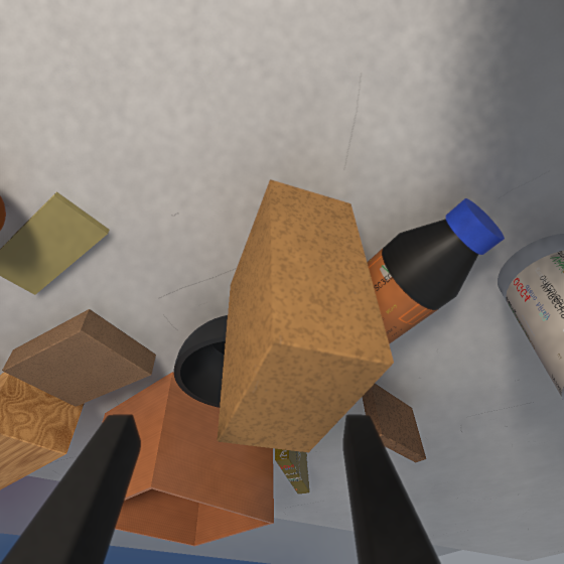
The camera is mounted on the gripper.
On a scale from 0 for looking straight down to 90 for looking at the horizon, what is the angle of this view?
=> 45°
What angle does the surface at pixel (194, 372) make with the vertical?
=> 21°
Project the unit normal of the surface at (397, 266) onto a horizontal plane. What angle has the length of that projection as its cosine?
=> 23°
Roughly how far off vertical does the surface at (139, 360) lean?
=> 1°
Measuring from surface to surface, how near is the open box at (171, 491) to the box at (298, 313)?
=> 0.124 m
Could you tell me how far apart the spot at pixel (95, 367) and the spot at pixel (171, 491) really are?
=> 0.111 m
